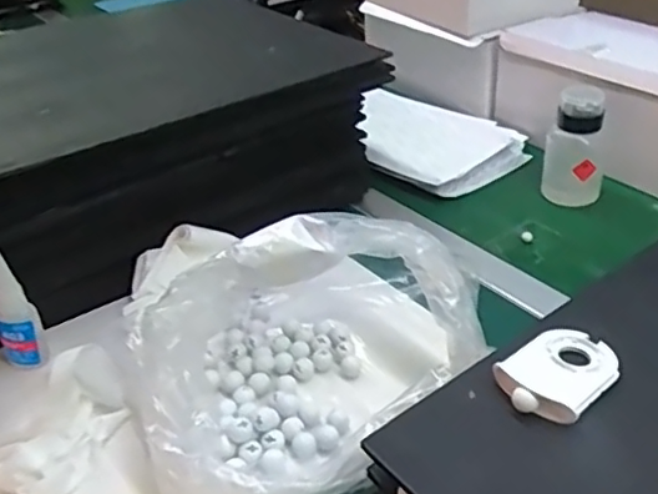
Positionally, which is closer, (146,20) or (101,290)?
(101,290)

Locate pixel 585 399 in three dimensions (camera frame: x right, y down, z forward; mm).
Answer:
(156, 93, 428)

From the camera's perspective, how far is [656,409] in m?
0.440

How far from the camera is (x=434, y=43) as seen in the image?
891mm

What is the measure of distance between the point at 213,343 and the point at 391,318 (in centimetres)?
15.5

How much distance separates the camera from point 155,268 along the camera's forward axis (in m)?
0.630

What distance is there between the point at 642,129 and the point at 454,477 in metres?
0.464

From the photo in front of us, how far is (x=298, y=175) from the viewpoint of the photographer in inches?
28.40

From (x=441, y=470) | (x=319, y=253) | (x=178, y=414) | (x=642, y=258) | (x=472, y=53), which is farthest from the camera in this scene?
(x=472, y=53)

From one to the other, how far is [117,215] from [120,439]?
7.24 inches

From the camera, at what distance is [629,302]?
51.7 centimetres

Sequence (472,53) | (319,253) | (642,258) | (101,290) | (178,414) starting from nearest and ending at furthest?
1. (178,414)
2. (319,253)
3. (642,258)
4. (101,290)
5. (472,53)

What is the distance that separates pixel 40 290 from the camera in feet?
1.927

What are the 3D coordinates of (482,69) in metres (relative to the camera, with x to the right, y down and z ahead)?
(0.190, -0.220, 0.863)

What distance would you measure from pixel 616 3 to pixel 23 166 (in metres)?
1.637

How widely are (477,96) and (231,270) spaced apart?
0.502 meters

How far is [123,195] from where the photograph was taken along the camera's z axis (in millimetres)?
588

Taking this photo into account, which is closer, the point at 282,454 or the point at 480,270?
the point at 282,454

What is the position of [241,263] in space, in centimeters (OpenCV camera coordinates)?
(-6.1, 1.2, 50.0)

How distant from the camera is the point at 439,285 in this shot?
491mm

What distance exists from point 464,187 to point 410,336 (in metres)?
0.237

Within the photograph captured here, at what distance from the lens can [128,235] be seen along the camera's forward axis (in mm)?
611

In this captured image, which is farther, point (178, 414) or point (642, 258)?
point (642, 258)
